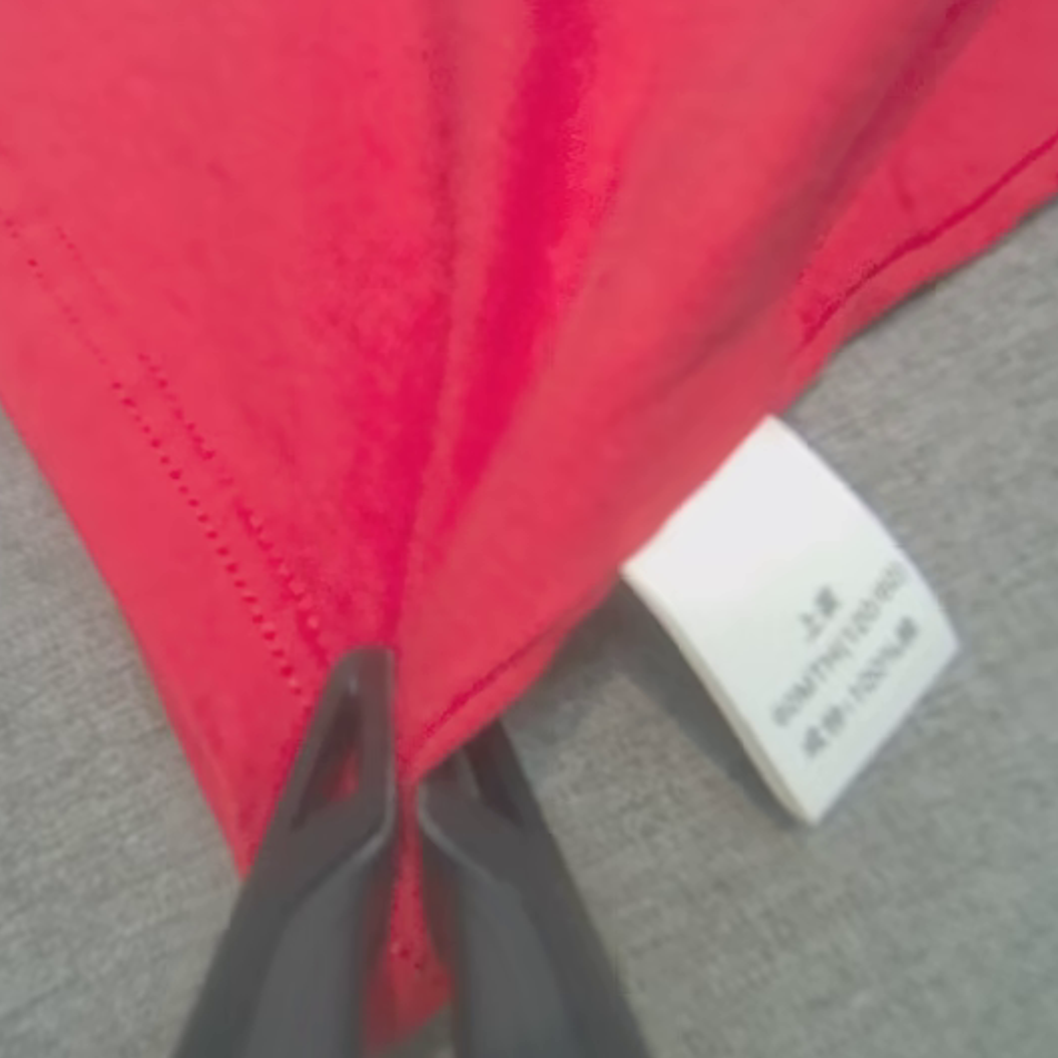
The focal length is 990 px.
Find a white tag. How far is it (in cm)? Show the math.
Location: (784, 588)
Opposite edges: (679, 509), (896, 726)
Span in pixels = √((896 − 679)² + (726 − 509)²) = 307 px
Physical span ≈ 3.0 cm
Depth = focal length × physical span ÷ span in pixels = 990 × 3.0 ÷ 307 = 9.7 cm
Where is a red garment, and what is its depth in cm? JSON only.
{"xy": [417, 153], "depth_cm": 12.1}
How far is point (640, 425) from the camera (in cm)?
10.1
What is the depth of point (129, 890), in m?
0.102
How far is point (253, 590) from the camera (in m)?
0.106
